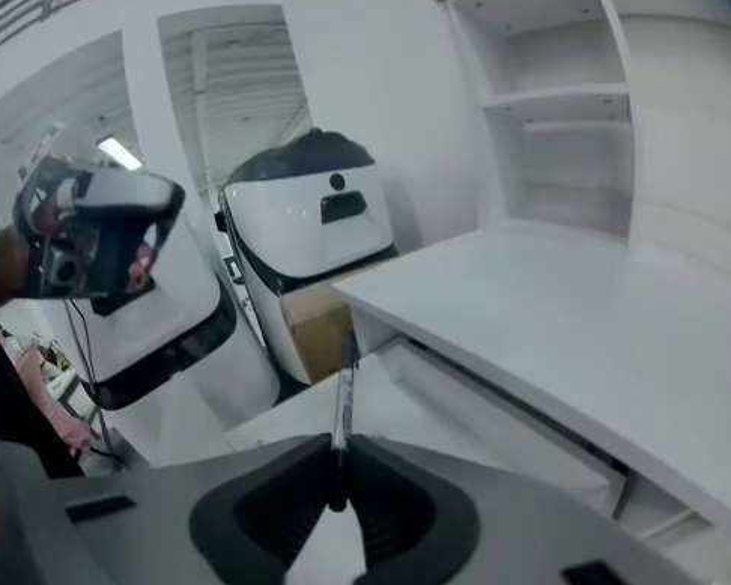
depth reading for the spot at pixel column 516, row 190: 49 centimetres.
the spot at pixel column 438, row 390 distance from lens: 30 centimetres.
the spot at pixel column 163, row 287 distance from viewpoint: 46 centimetres.
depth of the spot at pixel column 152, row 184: 11 centimetres.
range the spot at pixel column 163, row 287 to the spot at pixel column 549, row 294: 75 centimetres.
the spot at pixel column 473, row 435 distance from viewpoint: 26 centimetres.
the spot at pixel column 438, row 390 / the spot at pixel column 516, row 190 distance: 51 centimetres.
